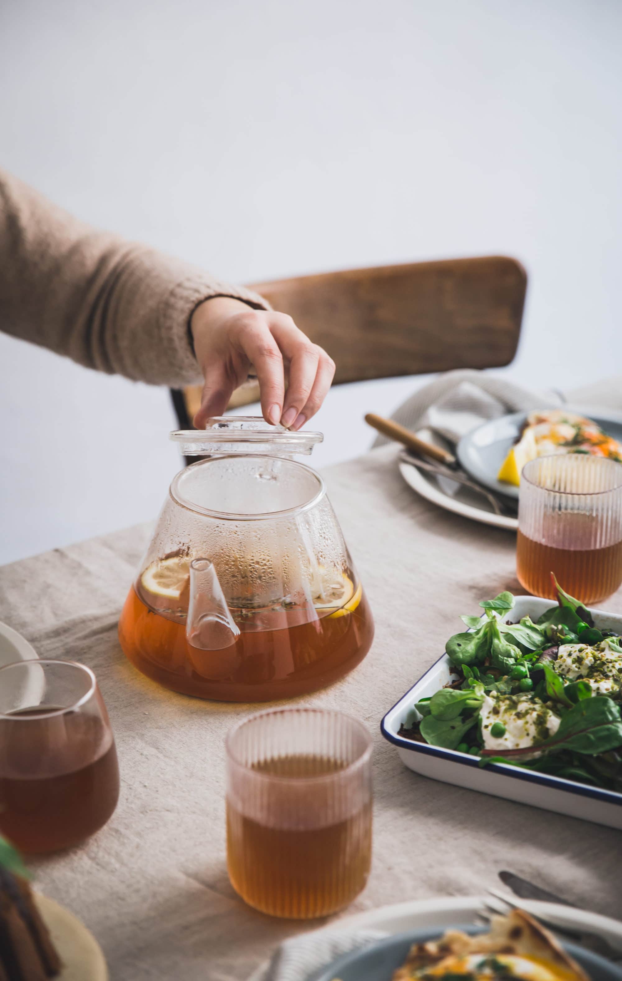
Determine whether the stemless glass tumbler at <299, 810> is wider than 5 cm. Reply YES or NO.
YES
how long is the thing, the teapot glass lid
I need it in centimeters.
9.3
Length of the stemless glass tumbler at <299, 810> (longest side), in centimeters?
10.6
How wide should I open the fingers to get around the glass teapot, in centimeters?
17.4
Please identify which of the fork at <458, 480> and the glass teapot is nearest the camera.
glass teapot
